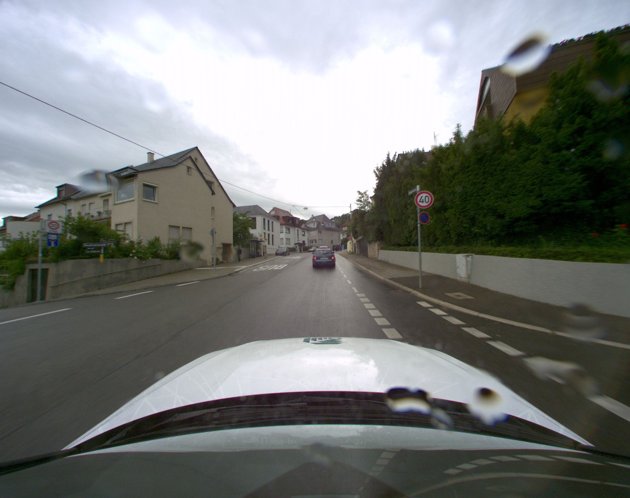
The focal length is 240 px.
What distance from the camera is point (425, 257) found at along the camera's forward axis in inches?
476

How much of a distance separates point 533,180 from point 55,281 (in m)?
21.5

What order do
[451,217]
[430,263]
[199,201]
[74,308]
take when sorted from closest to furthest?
1. [74,308]
2. [451,217]
3. [430,263]
4. [199,201]

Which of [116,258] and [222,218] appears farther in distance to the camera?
[222,218]

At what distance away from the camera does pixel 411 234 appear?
49.4 ft

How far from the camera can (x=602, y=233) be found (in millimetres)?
6309

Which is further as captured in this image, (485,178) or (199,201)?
(199,201)

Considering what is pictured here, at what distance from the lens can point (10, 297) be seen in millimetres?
15645

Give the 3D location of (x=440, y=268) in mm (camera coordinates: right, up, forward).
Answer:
(5388, -897, 10523)

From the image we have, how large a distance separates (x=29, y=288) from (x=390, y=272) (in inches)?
851

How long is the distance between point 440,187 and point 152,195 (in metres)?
24.9

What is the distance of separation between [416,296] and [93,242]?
57.8ft

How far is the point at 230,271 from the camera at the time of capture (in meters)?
16.5

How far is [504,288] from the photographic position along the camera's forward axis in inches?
267

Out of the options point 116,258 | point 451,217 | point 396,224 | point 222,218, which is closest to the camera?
point 451,217

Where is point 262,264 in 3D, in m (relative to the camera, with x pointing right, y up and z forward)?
(-5.51, -1.62, 22.71)

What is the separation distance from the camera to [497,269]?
23.2 feet

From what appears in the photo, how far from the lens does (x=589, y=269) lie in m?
5.28

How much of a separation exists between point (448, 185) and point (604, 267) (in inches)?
213

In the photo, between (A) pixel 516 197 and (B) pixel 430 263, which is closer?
(A) pixel 516 197

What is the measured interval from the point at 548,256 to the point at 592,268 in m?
0.91

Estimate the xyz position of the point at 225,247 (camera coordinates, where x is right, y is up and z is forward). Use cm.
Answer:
(-1109, -4, 2788)

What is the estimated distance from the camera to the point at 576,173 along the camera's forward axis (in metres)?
5.70
